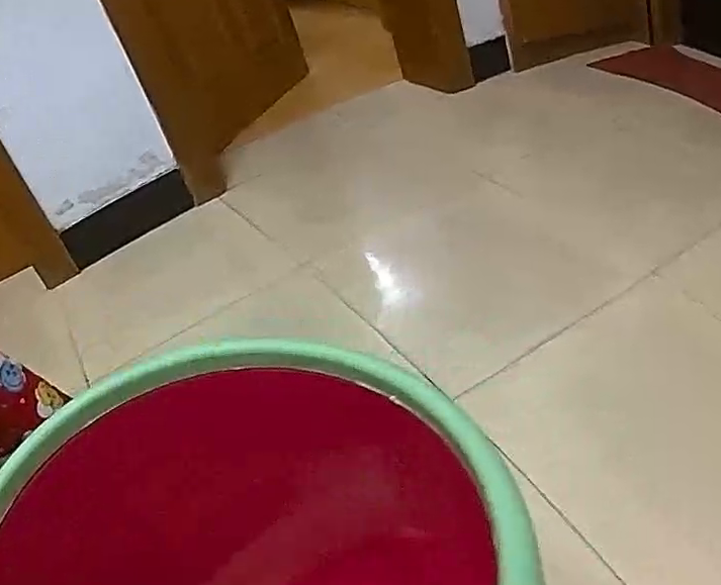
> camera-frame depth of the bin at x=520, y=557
Its depth is about 0.16 metres.
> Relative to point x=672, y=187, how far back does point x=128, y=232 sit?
Around 0.23 metres, I think.
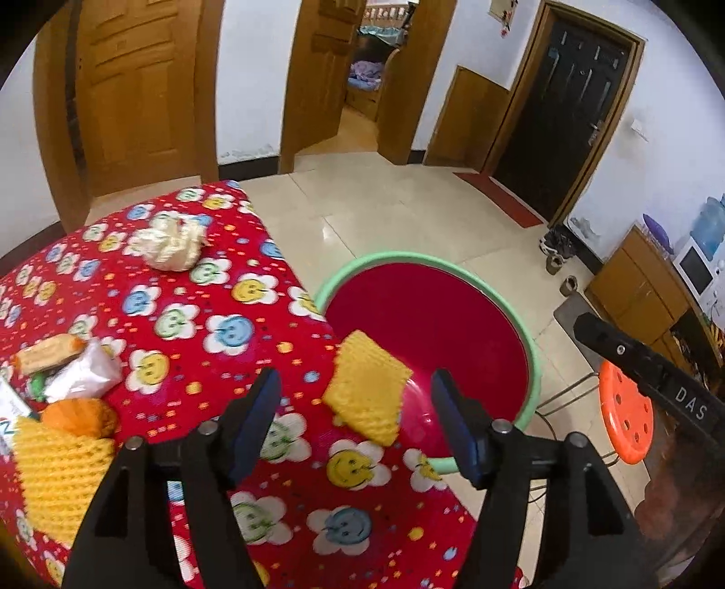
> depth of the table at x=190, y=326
Its depth is about 0.19 metres.
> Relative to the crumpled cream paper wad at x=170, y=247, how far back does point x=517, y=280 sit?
Around 1.07 metres, I think.
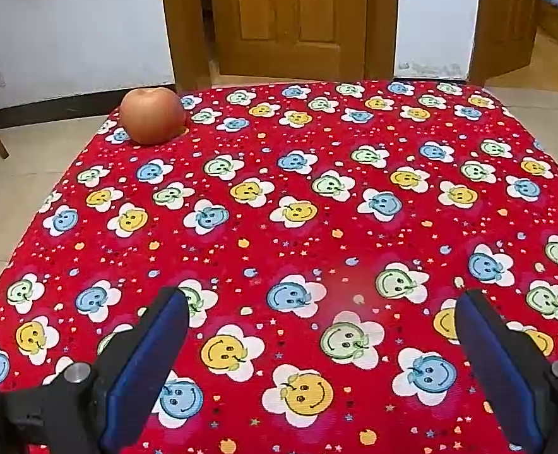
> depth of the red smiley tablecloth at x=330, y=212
Its depth is about 0.32 metres.
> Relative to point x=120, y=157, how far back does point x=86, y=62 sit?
Around 1.19 metres, I think.
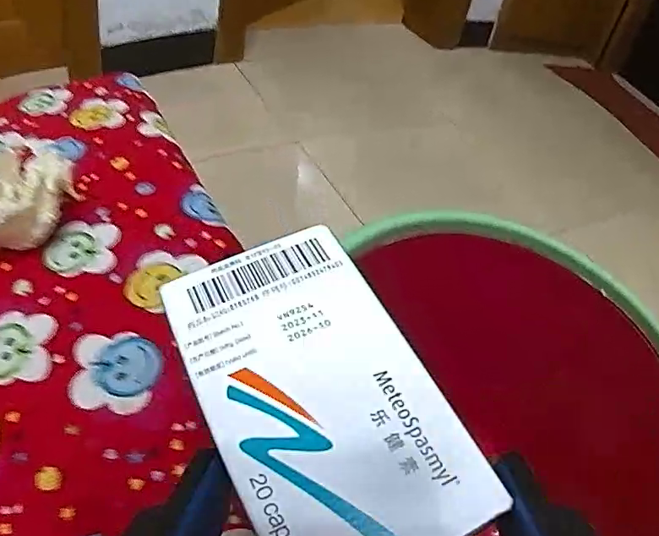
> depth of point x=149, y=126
Its depth is about 0.31 metres.
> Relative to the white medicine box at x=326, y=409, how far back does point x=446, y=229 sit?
Around 0.20 metres, I think.
